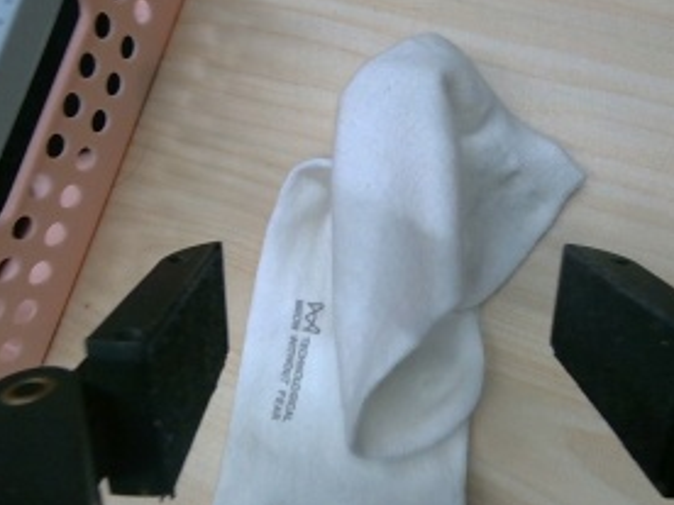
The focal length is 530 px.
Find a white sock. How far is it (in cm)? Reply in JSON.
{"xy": [409, 223], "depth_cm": 15.6}
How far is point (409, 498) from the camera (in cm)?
17.7
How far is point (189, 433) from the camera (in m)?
0.08
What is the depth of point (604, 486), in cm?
16.6
